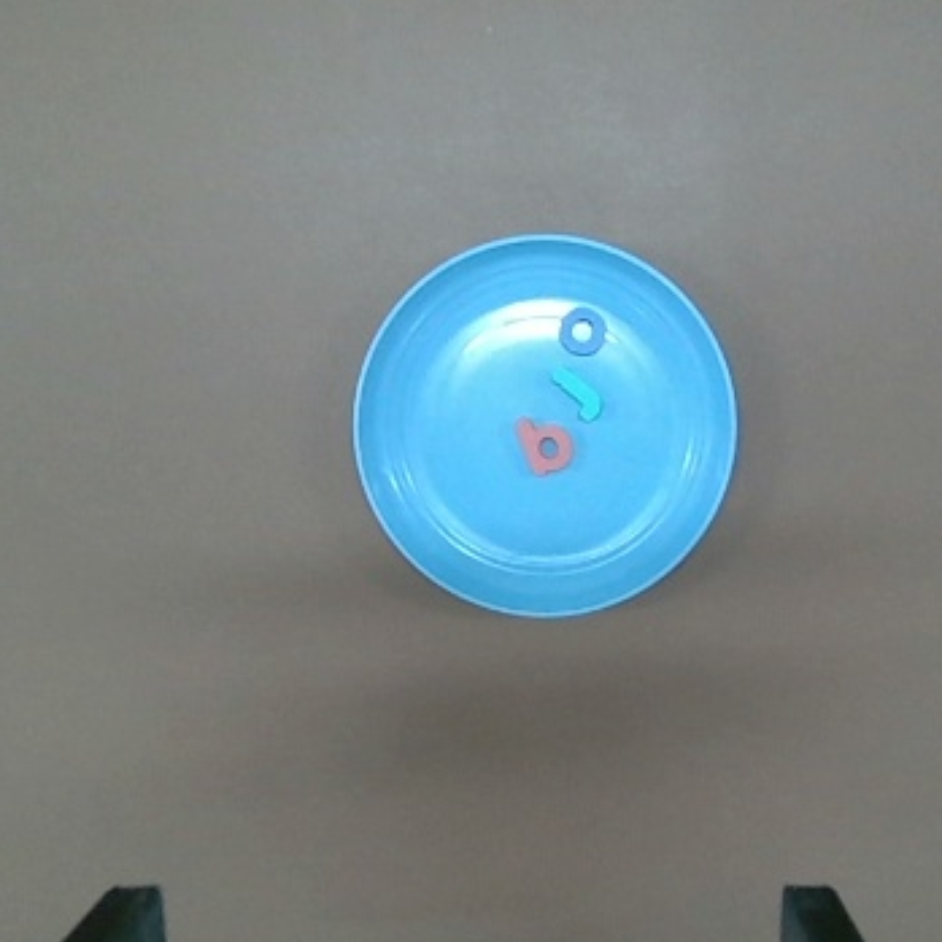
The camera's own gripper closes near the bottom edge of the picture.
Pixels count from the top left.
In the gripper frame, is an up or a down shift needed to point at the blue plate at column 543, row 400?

Up.

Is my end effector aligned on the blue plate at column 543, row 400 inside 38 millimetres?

No.

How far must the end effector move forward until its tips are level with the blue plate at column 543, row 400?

401 millimetres.

